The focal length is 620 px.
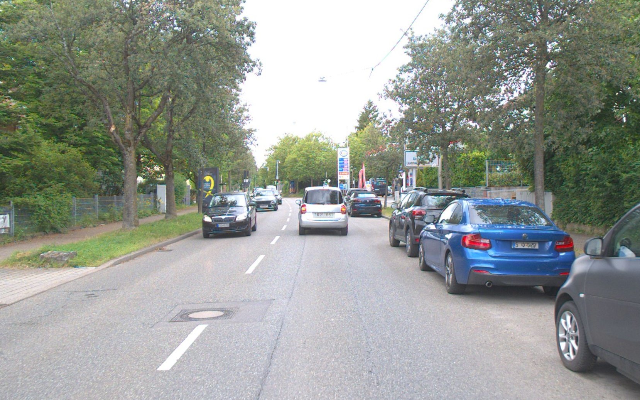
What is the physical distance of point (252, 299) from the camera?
888 centimetres

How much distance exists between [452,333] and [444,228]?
370cm

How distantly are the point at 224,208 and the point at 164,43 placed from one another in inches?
221

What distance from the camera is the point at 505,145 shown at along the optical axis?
13.8 meters

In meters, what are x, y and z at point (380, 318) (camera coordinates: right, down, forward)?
(0.72, 1.34, 7.37)

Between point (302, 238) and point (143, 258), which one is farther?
point (302, 238)

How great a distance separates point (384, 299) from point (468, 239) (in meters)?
1.46

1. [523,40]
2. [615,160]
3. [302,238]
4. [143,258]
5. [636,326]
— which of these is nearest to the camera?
[636,326]

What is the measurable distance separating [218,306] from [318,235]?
1159 cm

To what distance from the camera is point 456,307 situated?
8.21m

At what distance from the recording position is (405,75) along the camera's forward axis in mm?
23542

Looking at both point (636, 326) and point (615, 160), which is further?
point (615, 160)

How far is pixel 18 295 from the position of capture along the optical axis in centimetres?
1025

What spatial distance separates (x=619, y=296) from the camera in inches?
183

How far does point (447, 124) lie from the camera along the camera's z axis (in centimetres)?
2214

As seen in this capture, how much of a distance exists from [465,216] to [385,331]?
3.21 meters

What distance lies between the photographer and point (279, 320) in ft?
24.4

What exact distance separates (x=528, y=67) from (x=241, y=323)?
911 centimetres

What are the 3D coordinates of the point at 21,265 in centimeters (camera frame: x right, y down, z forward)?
(-626, 132, 1329)

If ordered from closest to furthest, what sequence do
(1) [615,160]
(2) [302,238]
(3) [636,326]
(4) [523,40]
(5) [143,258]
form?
(3) [636,326]
(4) [523,40]
(5) [143,258]
(1) [615,160]
(2) [302,238]

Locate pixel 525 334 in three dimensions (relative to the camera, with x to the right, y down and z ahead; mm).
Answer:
(2217, 1382, 6679)

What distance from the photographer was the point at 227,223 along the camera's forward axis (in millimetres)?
21332

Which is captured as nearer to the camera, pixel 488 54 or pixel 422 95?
pixel 488 54
